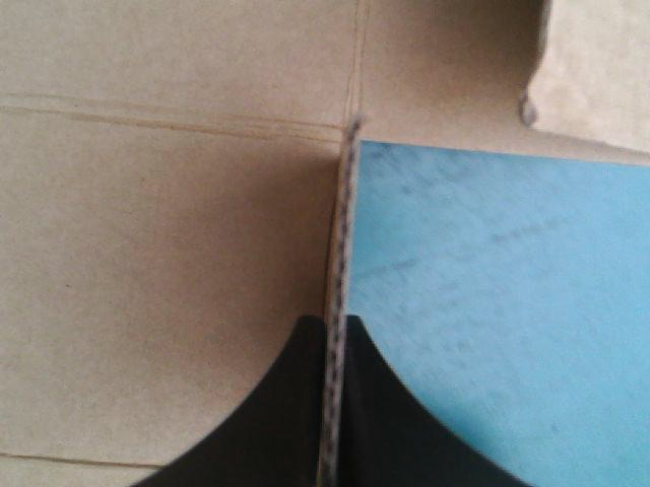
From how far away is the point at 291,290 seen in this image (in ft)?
0.583

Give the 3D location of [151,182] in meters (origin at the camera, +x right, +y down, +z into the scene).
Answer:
(-0.057, -0.013, 0.166)

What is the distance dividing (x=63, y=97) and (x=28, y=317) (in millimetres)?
75

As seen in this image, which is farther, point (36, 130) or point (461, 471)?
point (36, 130)

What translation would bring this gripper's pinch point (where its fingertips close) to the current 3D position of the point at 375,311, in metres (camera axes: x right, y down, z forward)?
(0.018, 0.002, 0.063)

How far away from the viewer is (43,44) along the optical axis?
156 mm

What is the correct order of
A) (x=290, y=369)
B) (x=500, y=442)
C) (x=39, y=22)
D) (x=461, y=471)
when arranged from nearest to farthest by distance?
(x=461, y=471)
(x=290, y=369)
(x=39, y=22)
(x=500, y=442)

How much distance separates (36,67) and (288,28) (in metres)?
0.079

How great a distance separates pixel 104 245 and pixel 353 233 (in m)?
0.085

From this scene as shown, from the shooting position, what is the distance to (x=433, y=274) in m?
0.183

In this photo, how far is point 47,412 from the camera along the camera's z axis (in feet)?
0.588

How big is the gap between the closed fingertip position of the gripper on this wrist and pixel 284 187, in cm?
6.6

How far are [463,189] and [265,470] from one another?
0.135 metres

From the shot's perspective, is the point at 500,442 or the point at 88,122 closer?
the point at 88,122

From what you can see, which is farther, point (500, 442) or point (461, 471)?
point (500, 442)

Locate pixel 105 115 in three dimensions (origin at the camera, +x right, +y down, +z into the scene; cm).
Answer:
(-7.0, -3.3, 16.1)

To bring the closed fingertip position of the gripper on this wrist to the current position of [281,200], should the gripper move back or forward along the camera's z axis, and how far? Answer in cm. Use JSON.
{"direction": "forward", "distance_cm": 4.9}

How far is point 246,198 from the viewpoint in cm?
17.0

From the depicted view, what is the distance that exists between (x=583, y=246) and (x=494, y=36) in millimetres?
83

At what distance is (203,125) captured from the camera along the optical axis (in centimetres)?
16.4

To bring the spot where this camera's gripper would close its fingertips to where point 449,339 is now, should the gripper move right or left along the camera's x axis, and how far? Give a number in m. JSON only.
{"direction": "right", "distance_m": 0.046}

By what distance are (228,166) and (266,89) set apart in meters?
0.028

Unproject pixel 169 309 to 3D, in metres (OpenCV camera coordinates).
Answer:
(-0.054, 0.032, 0.176)

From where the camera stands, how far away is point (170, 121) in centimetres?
16.3

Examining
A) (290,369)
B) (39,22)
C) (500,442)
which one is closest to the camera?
(290,369)

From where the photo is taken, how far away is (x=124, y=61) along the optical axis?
158mm

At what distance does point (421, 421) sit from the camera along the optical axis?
0.250 feet
